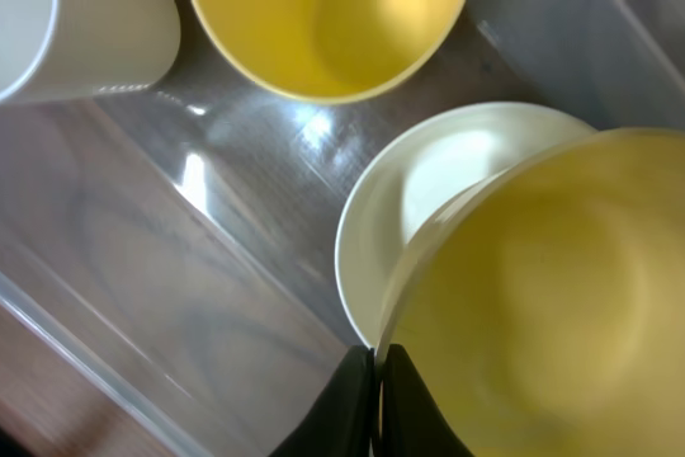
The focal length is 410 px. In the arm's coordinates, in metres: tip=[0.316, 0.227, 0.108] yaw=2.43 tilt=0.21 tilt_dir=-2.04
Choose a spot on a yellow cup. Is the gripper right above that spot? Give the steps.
Yellow cup: pixel (327, 51)
Going straight down, the gripper lands at: (385, 251)
Offset right in the picture ~ -0.028 m
Offset up in the picture ~ 0.092 m
Picture right, in the arm's axes = (cos(yaw), sin(yaw)) = (cos(2.43), sin(2.43)) = (-0.757, 0.653)
Picture up, in the arm's axes = (-sin(yaw), cos(yaw)) = (-0.653, -0.757)
Move = offset right * picture right + offset up * picture up = -0.028 * (-0.757, 0.653) + 0.092 * (-0.653, -0.757) = (-0.039, -0.088) m
New position = tip + move = (0.316, 0.227) + (-0.039, -0.088) = (0.277, 0.139) m
Distance to move = sqrt((-0.039)**2 + (-0.088)**2) = 0.096 m
Lined up (within 0.02 m)? 0.096 >= 0.02, so no
